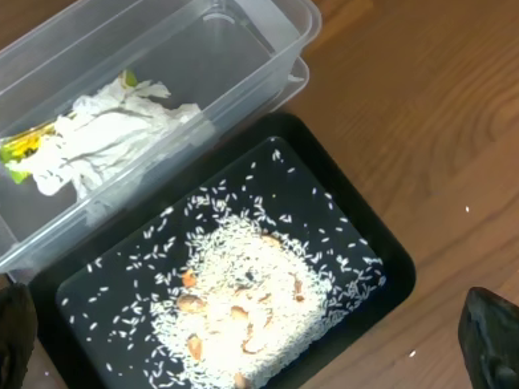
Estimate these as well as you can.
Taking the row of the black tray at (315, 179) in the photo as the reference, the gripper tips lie below it.
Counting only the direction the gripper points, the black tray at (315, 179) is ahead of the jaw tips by 11.4 inches.
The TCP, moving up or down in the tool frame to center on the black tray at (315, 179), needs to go 4.2 inches down.
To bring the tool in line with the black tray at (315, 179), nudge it right.
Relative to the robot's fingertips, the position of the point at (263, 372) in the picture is lower.
